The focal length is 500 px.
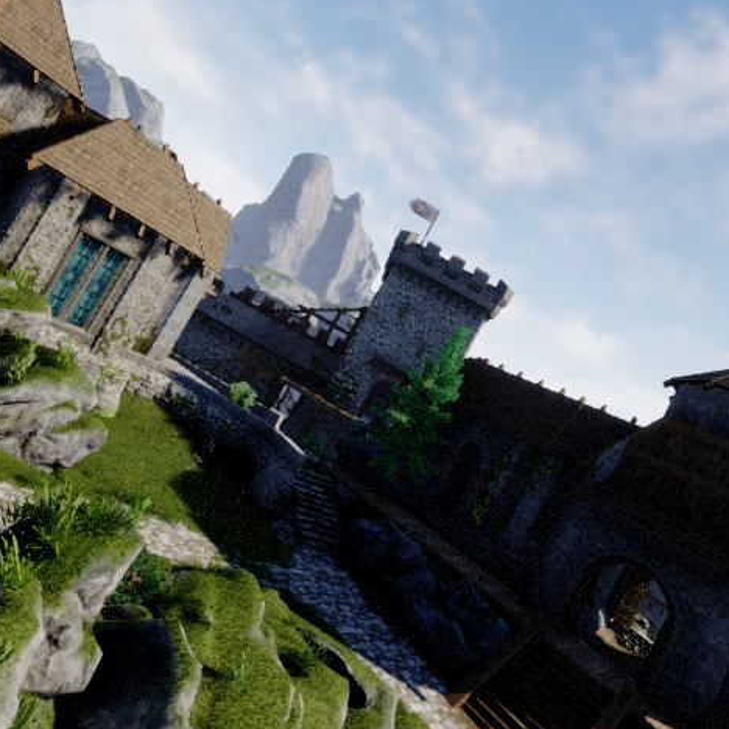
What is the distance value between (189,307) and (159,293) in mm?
4046

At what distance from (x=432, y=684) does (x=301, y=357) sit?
34.8 m

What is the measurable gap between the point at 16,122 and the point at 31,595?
61.9 feet

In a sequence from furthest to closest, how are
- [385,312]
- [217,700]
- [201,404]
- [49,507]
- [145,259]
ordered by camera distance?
[385,312] → [201,404] → [145,259] → [217,700] → [49,507]

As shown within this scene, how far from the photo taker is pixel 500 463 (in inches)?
1007

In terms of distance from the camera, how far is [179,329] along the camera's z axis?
25.7m

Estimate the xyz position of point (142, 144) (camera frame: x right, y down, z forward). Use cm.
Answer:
(-922, -918, 2029)

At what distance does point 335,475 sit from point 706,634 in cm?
1485

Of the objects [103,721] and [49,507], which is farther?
[49,507]

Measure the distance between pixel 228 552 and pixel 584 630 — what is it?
19465mm

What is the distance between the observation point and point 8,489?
11682mm

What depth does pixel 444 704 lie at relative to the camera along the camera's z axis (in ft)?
46.1

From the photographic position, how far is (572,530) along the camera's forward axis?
65.4 ft

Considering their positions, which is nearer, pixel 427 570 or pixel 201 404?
pixel 427 570

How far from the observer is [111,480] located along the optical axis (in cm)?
1610

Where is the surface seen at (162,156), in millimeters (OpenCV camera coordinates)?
(-8675, -8966, 21018)

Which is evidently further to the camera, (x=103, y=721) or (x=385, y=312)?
(x=385, y=312)

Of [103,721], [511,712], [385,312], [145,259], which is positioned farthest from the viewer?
[385,312]

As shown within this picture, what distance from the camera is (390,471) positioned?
25.0 m

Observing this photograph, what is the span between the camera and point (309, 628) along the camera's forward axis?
1363 centimetres

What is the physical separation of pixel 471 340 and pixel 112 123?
1337 inches

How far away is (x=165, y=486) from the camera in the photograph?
57.2 ft

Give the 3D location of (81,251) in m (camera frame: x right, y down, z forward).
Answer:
(-10.98, -4.42, 19.15)
